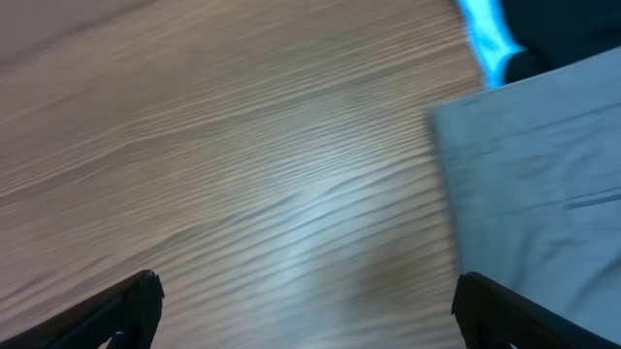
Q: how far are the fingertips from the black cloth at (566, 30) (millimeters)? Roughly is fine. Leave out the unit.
291
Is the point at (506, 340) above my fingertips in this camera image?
no
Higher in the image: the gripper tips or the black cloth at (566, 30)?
the black cloth at (566, 30)
